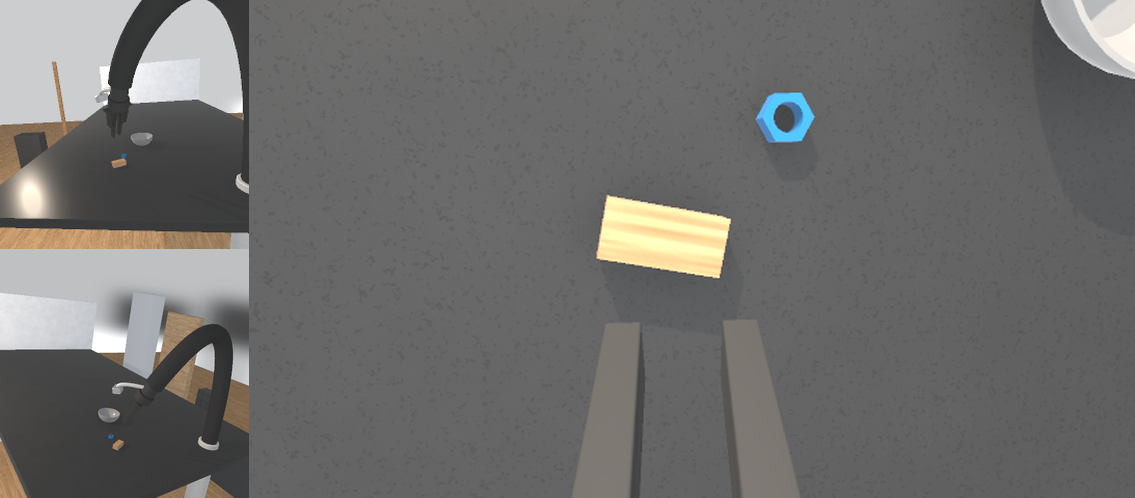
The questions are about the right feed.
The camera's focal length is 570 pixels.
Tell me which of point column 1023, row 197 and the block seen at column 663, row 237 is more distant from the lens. point column 1023, row 197
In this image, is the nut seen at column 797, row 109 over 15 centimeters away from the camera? yes
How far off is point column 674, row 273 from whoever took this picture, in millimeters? around 245 millimeters
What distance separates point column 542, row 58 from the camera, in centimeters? around 23 centimeters
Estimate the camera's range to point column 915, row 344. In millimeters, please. around 268 millimeters
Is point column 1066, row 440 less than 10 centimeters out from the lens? no
